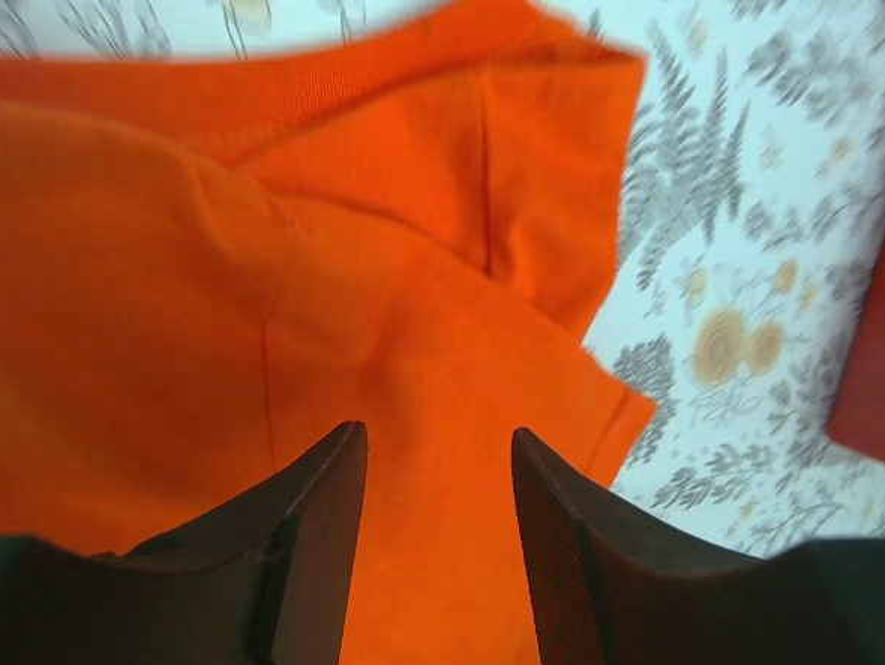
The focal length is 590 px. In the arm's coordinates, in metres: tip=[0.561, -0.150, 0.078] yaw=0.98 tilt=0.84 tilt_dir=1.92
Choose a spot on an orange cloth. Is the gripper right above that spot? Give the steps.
Orange cloth: pixel (233, 258)
Spot straight below the gripper: (373, 403)
Gap right in the image ≈ -0.040 m
Gap up in the image ≈ 0.045 m
Image right, in the arm's axes = (cos(yaw), sin(yaw)) = (cos(0.98), sin(0.98)) = (0.557, 0.830)
Image up, in the arm's axes = (-sin(yaw), cos(yaw)) = (-0.830, 0.557)
Move = gap right × image right + gap up × image up = -0.040 × (0.557, 0.830) + 0.045 × (-0.830, 0.557) = (-0.060, -0.008) m
Goal = tip + move = (0.561, -0.150) + (-0.060, -0.008) = (0.501, -0.158) m
Distance to move = √((-0.060)² + (-0.008)²) = 0.061 m
Lined up (within 0.02 m)? 0.061 ≥ 0.02, so no
